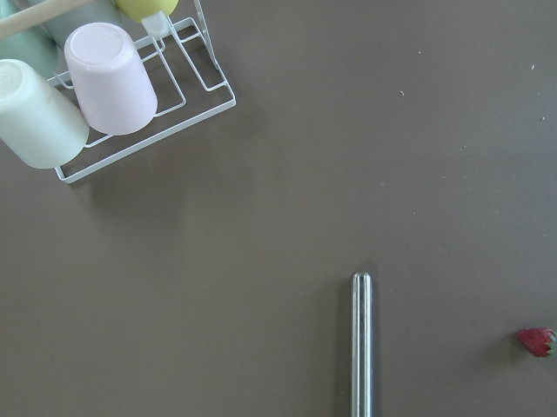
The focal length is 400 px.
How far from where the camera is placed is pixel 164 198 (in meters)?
0.478

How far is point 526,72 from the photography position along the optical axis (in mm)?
516

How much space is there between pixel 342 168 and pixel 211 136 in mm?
164

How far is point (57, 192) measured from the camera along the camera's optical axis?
0.480 meters

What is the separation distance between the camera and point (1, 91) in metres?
0.331

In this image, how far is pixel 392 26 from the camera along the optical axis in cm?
52.9

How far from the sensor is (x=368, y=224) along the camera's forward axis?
47.3 cm

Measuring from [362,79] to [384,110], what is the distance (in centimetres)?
5.0

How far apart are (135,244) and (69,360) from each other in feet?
0.466

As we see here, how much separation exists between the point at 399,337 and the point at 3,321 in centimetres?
44.0

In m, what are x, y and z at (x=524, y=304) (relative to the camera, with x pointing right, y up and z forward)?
(0.276, -0.106, 0.454)

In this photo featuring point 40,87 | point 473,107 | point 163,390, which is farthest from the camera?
point 473,107

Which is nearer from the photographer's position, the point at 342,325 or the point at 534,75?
the point at 342,325

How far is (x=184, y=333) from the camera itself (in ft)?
1.462

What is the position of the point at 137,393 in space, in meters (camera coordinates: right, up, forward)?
(-0.151, -0.196, 0.432)

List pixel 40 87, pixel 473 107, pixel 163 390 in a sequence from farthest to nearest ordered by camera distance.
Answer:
pixel 473 107 > pixel 163 390 > pixel 40 87

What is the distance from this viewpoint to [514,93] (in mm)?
509

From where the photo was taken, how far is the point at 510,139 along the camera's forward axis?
1.627ft

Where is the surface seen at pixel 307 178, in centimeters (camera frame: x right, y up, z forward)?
(3.4, 3.9, 48.4)

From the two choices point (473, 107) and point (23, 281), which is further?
point (473, 107)

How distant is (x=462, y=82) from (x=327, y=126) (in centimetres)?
18.2

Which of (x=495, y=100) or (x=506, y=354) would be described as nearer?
(x=506, y=354)
